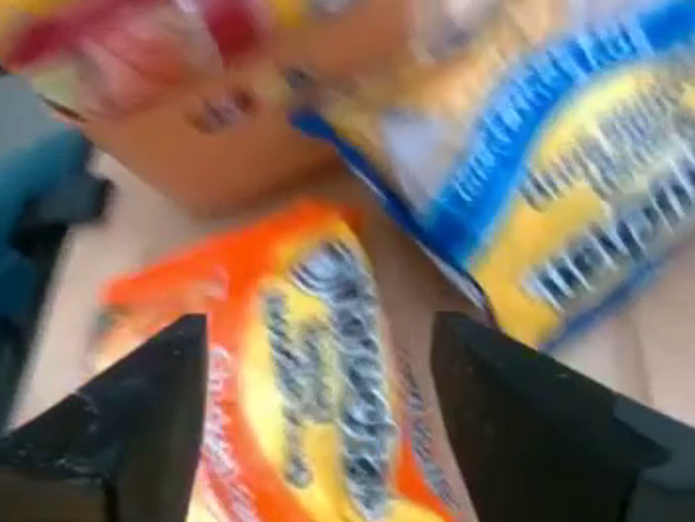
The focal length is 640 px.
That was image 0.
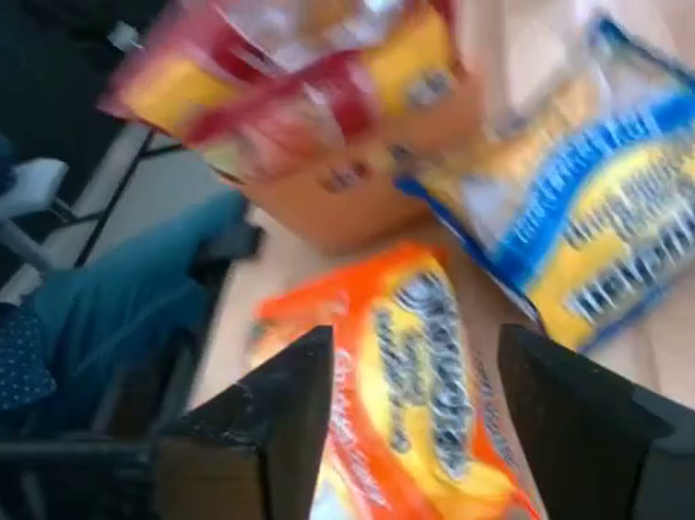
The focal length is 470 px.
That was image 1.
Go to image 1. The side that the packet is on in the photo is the right.
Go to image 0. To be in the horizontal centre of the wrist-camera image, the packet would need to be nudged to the left.
